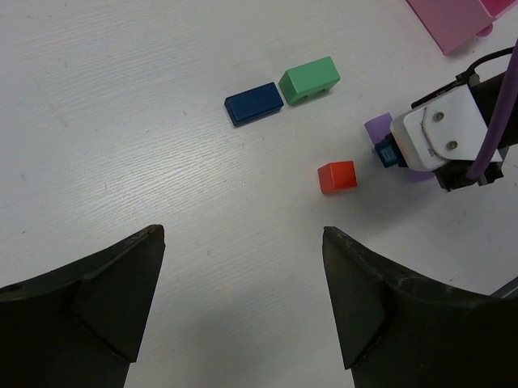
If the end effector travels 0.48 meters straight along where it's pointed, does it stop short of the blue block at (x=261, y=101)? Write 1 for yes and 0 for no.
0
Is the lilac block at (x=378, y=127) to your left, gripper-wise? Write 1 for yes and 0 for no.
0
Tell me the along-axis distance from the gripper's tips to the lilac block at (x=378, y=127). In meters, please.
0.22
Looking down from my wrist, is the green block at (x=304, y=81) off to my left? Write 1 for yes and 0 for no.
0
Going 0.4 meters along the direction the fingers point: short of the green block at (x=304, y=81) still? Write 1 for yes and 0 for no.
0
